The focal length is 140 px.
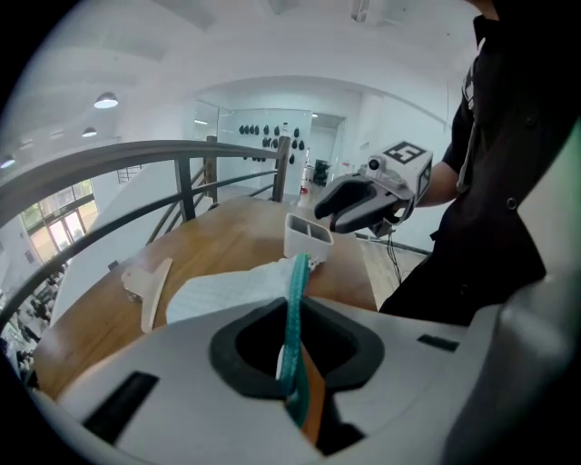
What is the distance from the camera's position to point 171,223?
1678 millimetres

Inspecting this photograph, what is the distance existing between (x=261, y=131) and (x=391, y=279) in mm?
4474

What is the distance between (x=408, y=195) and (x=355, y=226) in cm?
8.8

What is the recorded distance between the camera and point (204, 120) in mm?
2725

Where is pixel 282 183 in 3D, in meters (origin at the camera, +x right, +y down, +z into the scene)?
(-0.125, -0.712, 2.026)

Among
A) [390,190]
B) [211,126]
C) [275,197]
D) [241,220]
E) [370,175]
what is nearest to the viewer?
[390,190]

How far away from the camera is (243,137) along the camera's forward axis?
352.6 centimetres

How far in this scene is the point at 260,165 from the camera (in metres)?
3.740

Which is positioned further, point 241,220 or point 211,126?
point 211,126

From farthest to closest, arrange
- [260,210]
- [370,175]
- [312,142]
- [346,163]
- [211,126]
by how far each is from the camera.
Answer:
[312,142], [211,126], [346,163], [260,210], [370,175]

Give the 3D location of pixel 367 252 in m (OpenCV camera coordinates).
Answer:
(1.121, 0.335, 1.841)

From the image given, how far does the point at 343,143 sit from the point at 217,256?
3499mm

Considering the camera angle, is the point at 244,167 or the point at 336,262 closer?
the point at 336,262

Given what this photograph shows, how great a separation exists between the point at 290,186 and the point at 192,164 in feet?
8.515

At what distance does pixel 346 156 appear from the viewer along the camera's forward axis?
2.648m

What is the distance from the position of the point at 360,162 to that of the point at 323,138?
2940mm

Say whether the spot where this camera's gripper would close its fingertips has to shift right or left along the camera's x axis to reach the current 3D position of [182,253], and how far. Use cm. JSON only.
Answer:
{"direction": "left", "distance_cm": 28.6}

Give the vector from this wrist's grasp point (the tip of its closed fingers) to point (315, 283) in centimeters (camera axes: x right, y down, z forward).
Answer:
(4.6, 6.6, 17.9)

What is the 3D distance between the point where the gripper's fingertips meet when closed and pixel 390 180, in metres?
0.194

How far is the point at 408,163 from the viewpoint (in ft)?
0.469

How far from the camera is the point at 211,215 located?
0.497 m

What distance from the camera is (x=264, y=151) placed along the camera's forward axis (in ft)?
3.836

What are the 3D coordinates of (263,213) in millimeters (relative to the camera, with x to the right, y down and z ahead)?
(-118, -71, 580)

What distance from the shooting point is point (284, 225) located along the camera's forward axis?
0.509m

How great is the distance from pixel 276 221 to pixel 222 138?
450.6cm

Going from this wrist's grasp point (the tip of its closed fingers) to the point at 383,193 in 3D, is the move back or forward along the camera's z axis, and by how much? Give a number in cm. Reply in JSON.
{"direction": "forward", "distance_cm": 5.8}
